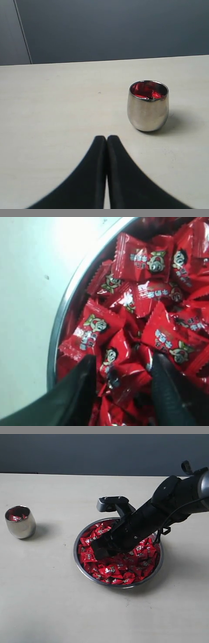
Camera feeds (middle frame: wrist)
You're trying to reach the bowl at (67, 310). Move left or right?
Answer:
Left, no doubt.
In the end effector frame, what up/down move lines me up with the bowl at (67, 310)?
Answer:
It's 1.9 cm up.
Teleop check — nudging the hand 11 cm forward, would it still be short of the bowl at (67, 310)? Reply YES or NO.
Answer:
NO
